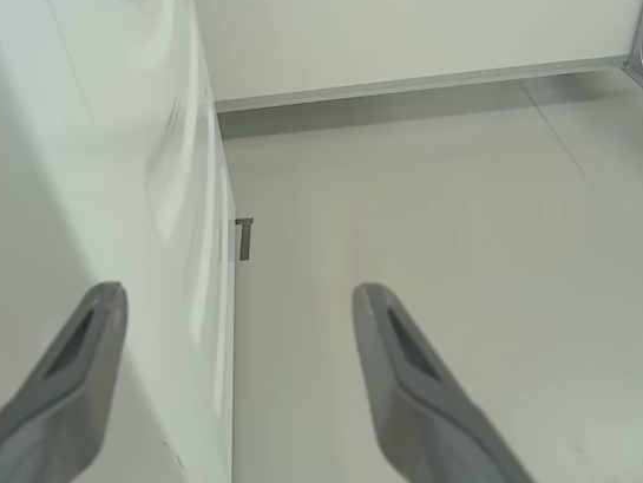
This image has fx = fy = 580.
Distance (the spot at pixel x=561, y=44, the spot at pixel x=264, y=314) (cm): 54.6
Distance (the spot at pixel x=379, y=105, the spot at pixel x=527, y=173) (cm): 27.0
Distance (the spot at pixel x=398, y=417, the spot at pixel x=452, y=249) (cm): 63.1
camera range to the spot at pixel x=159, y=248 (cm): 32.4
